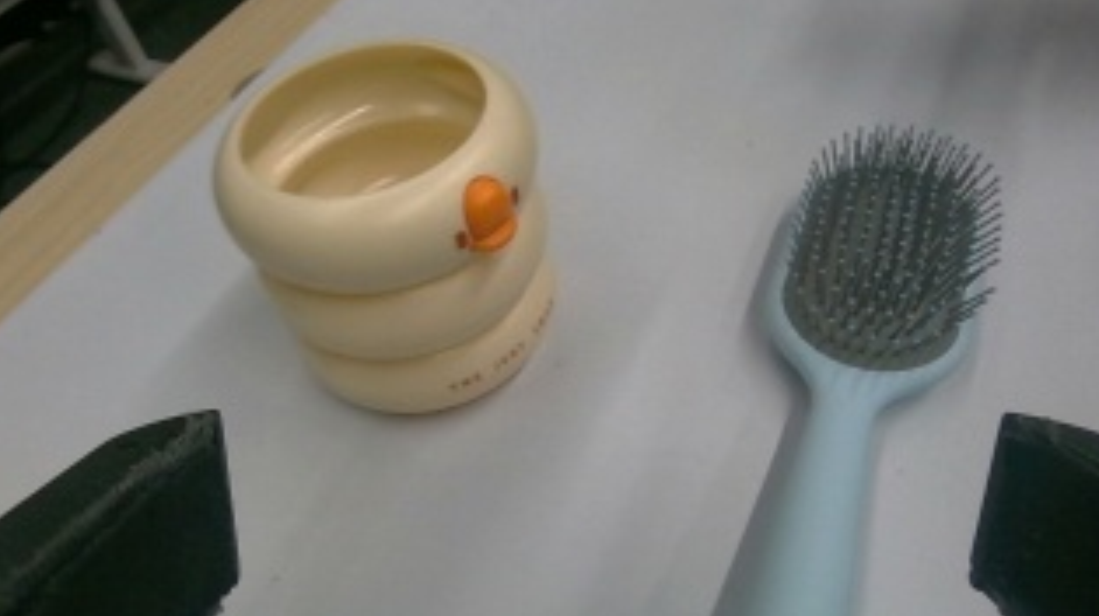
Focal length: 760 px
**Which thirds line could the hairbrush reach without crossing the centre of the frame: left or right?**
right

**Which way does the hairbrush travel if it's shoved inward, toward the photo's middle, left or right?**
left

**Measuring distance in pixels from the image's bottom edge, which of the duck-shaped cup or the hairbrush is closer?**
the hairbrush

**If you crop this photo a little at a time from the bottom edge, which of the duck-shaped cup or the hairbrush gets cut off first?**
the hairbrush

